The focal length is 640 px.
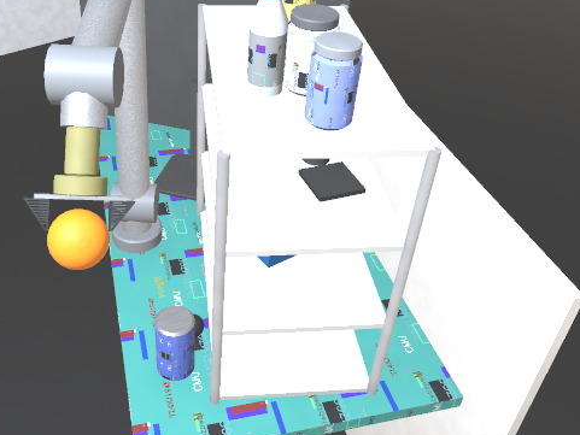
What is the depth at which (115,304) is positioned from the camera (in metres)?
2.438

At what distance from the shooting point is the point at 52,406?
2072 mm

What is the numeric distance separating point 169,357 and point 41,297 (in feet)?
5.139

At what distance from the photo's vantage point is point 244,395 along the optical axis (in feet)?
3.568

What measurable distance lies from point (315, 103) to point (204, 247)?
62.3 centimetres

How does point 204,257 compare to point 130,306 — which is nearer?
point 130,306

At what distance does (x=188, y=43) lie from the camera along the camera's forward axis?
1.339 m

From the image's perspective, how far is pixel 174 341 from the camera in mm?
1036

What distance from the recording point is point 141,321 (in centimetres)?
119.9

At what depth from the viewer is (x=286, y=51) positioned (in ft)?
2.902

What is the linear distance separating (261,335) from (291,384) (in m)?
0.116

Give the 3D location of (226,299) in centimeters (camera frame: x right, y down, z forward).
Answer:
(-10.3, 13.1, 102.9)

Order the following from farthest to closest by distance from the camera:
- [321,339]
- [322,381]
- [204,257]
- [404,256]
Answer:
[204,257], [321,339], [322,381], [404,256]

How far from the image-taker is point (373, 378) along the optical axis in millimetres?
1100

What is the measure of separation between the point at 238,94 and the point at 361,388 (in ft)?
1.816

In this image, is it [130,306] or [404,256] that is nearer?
[404,256]

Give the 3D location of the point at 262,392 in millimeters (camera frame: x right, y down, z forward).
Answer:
(-48, 294, 1096)
